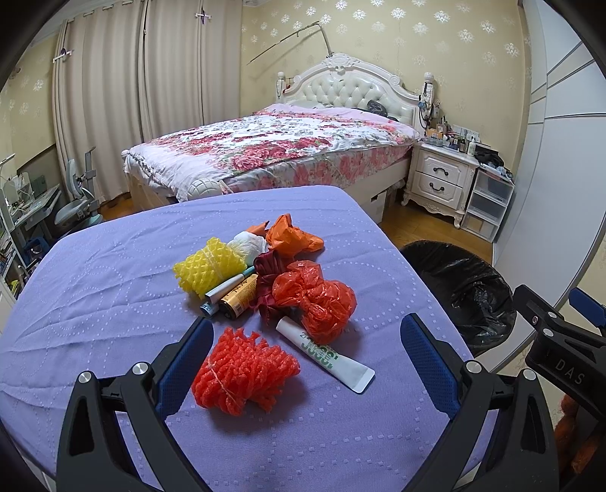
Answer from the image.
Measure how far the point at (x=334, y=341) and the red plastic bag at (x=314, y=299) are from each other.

Approximately 4.9 cm

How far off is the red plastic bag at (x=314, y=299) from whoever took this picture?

Approximately 18.7 cm

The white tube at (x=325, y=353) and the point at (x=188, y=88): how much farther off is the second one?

Approximately 181.9 cm

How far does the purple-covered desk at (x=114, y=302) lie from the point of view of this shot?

Approximately 21.9 cm

